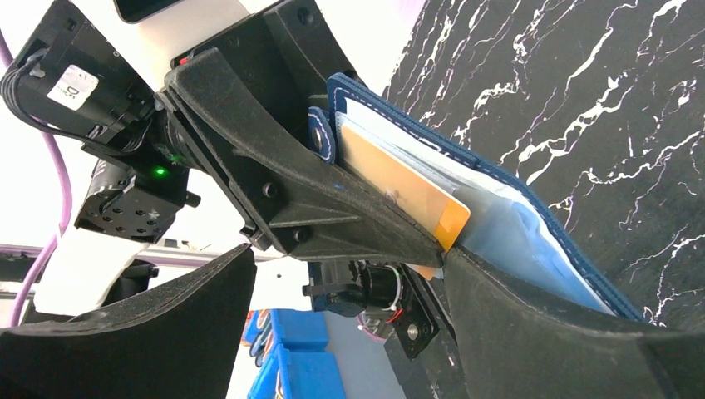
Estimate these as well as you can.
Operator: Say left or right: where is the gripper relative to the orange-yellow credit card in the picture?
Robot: Left.
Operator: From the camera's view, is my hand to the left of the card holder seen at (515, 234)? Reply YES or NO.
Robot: YES.
